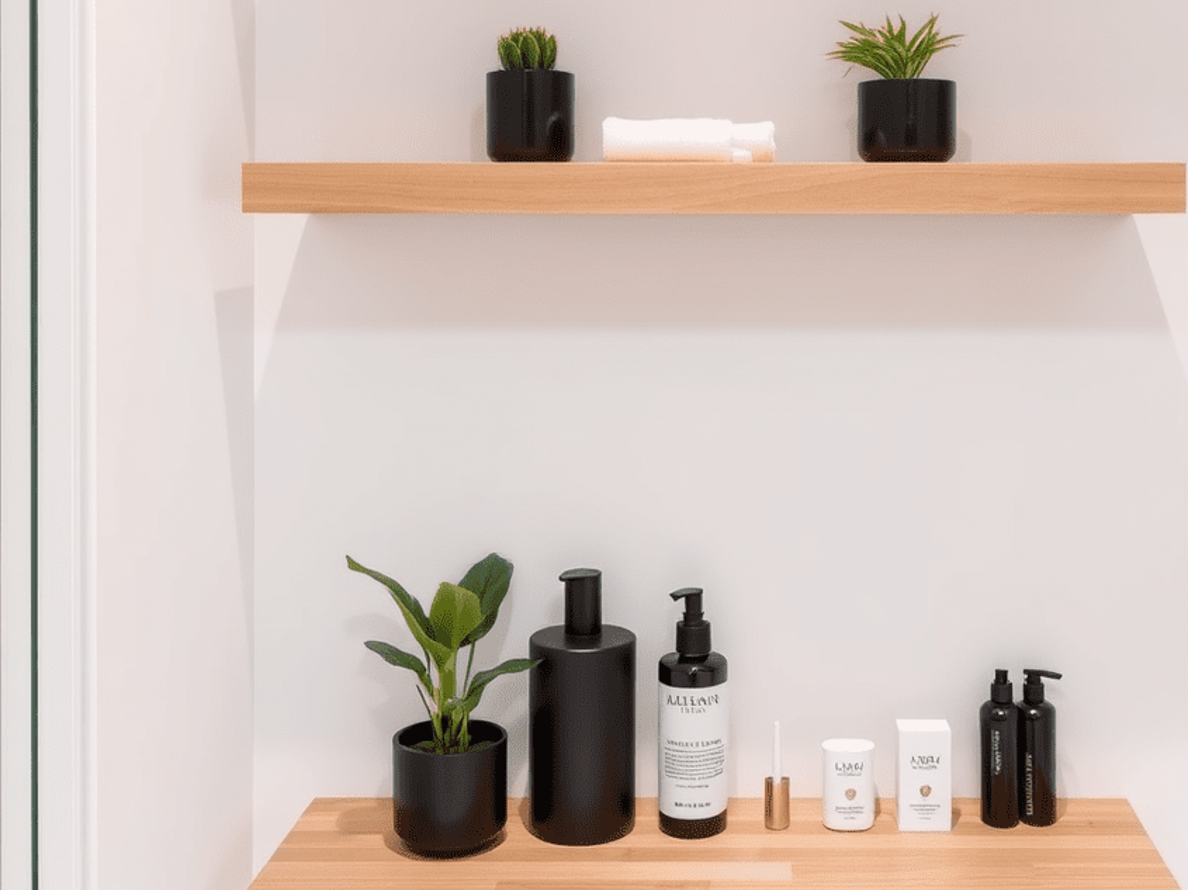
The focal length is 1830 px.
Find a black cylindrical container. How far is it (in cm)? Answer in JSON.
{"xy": [582, 723], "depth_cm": 166.3}
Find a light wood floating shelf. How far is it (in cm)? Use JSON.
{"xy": [710, 187], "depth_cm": 158.0}
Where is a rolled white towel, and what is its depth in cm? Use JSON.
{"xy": [692, 141], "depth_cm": 160.5}
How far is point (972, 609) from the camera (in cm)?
177.3
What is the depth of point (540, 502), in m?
1.78
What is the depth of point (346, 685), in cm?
178.0
